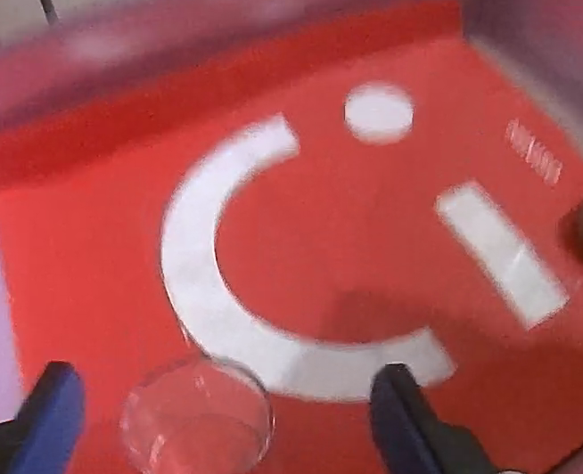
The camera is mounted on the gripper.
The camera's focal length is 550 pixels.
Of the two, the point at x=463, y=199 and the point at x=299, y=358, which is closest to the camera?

the point at x=299, y=358

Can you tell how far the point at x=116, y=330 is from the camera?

Close to 184 mm.

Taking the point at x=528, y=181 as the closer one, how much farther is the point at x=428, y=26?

48 mm farther.

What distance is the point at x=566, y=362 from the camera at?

Somewhere near 172 mm.

